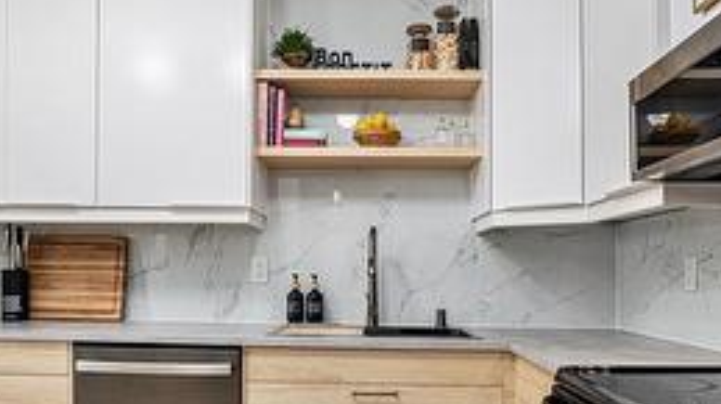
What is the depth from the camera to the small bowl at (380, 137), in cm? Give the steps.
Opposite edges: (353, 138), (401, 138)
True span across the line of sight ≈ 19.1 cm
Span in the image = 401 - 353 = 48 px
Focal length ≈ 710 px
Distance = focal length × true span / span in the image = 710 × 19.1 / 48 = 282.5 cm
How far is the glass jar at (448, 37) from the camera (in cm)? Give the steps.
Opposite edges: (446, 3), (446, 70)
True span across the line of sight ≈ 26.2 cm
Span in the image = 70 - 3 = 67 px
Distance = focal length × true span / span in the image = 710 × 26.2 / 67 = 277.6 cm
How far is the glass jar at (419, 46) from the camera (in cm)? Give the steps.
Opposite edges: (418, 22), (420, 70)
True span across the line of sight ≈ 19.3 cm
Span in the image = √((420 - 418)² + (70 - 22)²) = 48 px
Distance = focal length × true span / span in the image = 710 × 19.3 / 48 = 285.5 cm
